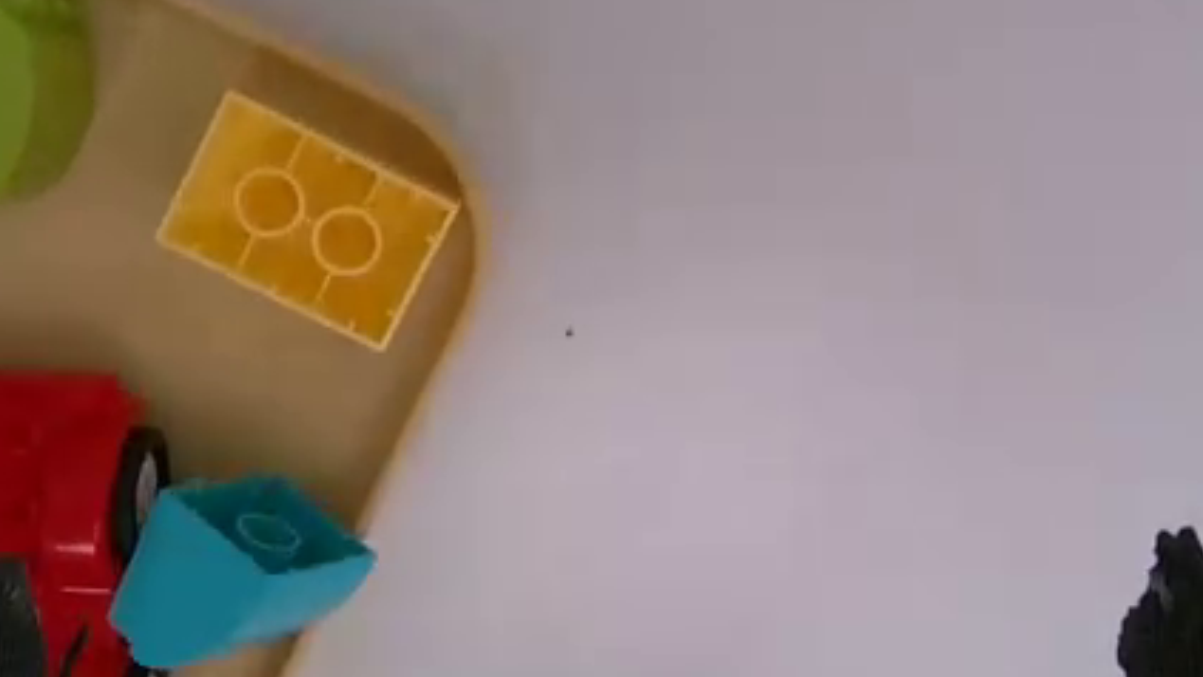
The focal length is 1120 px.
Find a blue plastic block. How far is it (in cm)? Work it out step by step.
Location: (243, 564)
Endpoints: (119, 594), (342, 527)
Size in pixels = √((342 − 119)² + (594 − 527)²) = 233 px
True size ≈ 4.4 cm
Depth = focal length × true size / size in pixels = 1120 × 4.4 / 233 = 21.2 cm
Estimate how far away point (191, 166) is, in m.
0.210
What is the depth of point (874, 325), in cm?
24.8
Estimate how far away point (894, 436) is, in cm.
25.1
